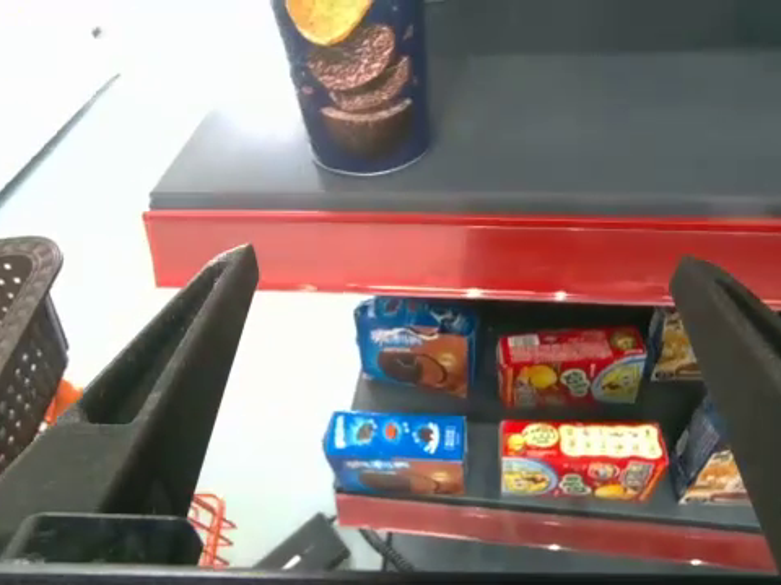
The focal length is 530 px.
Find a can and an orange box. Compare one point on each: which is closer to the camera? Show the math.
Can: at (353, 39), depth ≈ 20.8 cm
Orange box: at (596, 460), depth ≈ 46.1 cm
Compare the depths: 20.8 < 46.1
Closer to the camera: can
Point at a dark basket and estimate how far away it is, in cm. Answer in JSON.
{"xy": [7, 342], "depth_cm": 28.1}
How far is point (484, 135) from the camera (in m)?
0.267
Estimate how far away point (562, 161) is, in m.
0.250
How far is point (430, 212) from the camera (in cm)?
24.4
